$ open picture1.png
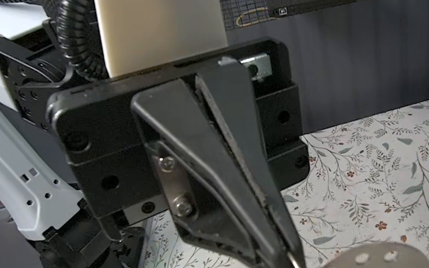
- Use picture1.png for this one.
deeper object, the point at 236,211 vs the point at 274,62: point at 274,62
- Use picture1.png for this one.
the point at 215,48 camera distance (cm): 17.6
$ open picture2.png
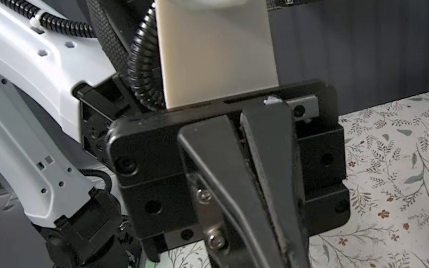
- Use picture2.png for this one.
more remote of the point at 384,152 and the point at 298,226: point at 384,152
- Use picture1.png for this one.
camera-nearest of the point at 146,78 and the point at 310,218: point at 146,78
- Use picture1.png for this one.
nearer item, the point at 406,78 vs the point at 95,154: point at 95,154
